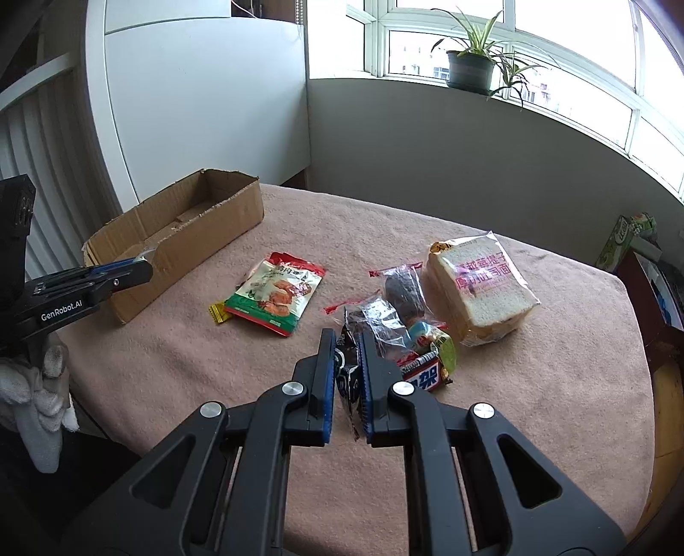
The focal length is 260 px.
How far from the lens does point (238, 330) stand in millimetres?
231

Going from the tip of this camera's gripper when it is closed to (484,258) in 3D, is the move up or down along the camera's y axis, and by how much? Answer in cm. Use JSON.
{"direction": "up", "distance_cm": 4.8}

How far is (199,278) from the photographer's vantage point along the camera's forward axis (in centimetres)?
28.3

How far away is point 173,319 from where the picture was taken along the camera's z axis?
23.6cm

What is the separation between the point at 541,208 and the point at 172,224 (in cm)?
94.8

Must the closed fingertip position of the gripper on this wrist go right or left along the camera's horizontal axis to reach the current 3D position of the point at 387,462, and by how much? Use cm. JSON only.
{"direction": "right", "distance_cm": 3.0}

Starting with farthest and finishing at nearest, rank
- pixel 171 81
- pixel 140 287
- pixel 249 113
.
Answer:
pixel 249 113
pixel 171 81
pixel 140 287

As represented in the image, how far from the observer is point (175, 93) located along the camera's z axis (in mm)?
345

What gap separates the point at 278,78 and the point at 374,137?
1.137 feet

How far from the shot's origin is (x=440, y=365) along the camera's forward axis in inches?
6.97

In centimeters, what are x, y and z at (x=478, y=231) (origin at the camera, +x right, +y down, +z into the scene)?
(20.0, -5.8, 35.0)

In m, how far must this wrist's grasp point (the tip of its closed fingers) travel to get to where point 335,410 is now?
0.08

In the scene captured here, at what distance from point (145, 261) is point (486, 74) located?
831 mm

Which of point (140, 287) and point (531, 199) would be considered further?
point (531, 199)

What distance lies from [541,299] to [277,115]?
2.485 ft

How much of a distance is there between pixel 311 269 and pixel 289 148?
620 millimetres

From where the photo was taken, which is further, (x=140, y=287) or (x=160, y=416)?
(x=140, y=287)

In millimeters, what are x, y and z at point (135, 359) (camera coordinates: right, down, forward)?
(-211, 91, 195)

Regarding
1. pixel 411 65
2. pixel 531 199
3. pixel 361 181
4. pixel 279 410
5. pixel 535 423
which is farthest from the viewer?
pixel 411 65

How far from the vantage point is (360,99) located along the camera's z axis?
679mm

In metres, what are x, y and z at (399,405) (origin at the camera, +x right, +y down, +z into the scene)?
(0.018, 0.043, 0.074)

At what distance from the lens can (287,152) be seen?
75.7 cm

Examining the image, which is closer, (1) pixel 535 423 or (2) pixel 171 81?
(1) pixel 535 423

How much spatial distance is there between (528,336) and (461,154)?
2.036 ft

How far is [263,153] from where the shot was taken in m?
0.66

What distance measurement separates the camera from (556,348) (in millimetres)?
199

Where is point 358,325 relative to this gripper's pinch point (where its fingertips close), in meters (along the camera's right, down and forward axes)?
(0.011, 0.007, 0.076)
